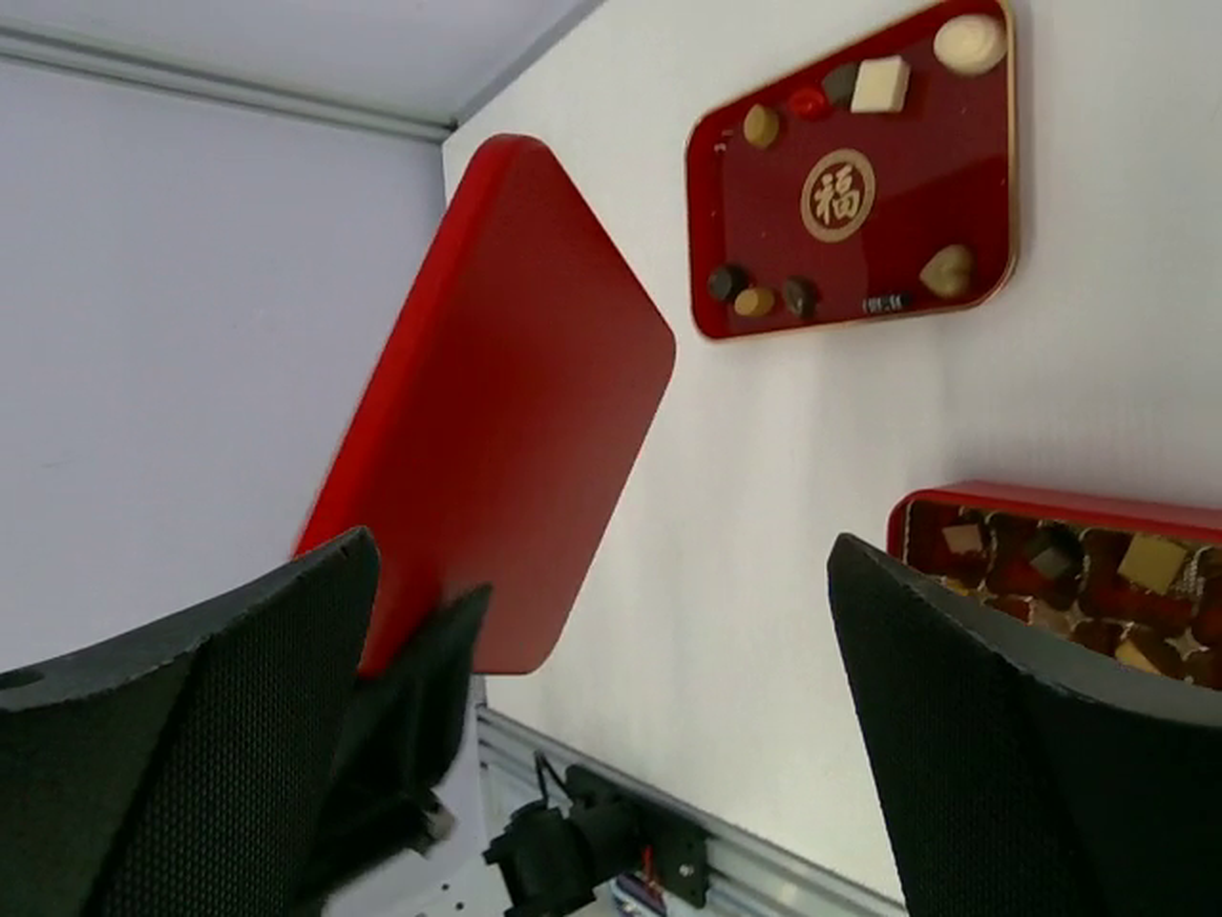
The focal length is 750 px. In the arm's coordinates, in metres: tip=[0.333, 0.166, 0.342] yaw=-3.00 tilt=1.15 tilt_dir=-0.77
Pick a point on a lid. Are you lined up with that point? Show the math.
Lid: pixel (506, 402)
Where the gripper would land, going straight down: (1172, 471)
Error right in the image ≈ -0.115 m
Error up in the image ≈ 0.029 m
Image right, in the arm's axes = (cos(yaw), sin(yaw)) = (cos(-3.00), sin(-3.00)) = (-0.990, -0.141)
Image up, in the arm's axes = (-sin(yaw), cos(yaw)) = (0.141, -0.990)
Move = error right · image right + error up · image up = -0.115 · (-0.990, -0.141) + 0.029 · (0.141, -0.990) = (0.118, -0.012) m
Target = tip + move = (0.333, 0.166) + (0.118, -0.012) = (0.451, 0.154) m
Distance to move = √(0.118² + (-0.012)²) = 0.119 m
Lined up (within 0.02 m)? 0.119 ≥ 0.02, so no
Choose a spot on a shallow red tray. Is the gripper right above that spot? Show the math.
Shallow red tray: pixel (898, 251)
Where the gripper would land, going straight down: (1172, 471)
Error right in the image ≈ -0.141 m
Error up in the image ≈ 0.121 m
Image right, in the arm's axes = (cos(yaw), sin(yaw)) = (cos(-3.00), sin(-3.00)) = (-0.990, -0.141)
Image up, in the arm's axes = (-sin(yaw), cos(yaw)) = (0.141, -0.990)
Move = error right · image right + error up · image up = -0.141 · (-0.990, -0.141) + 0.121 · (0.141, -0.990) = (0.157, -0.100) m
Target = tip + move = (0.333, 0.166) + (0.157, -0.100) = (0.490, 0.066) m
Distance to move = √(0.157² + (-0.100)²) = 0.186 m
Lined up (within 0.02 m)? 0.186 ≥ 0.02, so no
